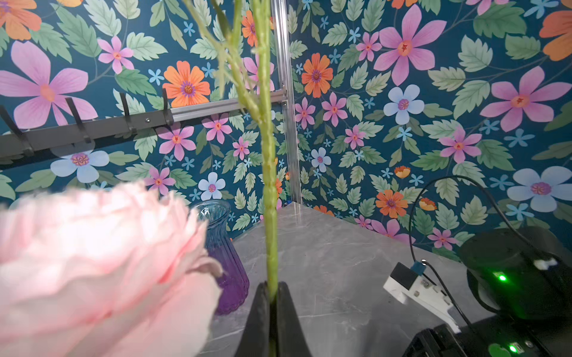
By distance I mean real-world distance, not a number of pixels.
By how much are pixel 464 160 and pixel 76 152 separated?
835mm

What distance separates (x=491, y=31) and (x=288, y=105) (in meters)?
0.507

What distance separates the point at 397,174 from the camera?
22.46 inches

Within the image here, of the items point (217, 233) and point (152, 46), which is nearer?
point (217, 233)

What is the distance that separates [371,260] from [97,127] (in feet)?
2.197

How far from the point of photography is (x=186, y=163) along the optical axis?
1.805 ft

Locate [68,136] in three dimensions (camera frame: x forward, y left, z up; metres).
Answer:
(0.358, 0.370, 0.075)

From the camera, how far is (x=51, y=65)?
353mm

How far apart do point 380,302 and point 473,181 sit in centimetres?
27.3

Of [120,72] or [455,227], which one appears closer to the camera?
[120,72]

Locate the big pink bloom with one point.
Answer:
[92, 263]

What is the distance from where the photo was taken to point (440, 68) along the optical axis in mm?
432

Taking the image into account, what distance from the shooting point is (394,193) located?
59.5 centimetres

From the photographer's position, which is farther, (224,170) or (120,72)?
(224,170)

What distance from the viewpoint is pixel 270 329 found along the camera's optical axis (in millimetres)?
68

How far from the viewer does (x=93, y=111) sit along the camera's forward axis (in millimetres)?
401

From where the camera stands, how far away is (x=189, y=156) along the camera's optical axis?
0.553m

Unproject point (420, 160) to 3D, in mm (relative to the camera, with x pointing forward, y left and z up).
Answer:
(520, -381, 51)
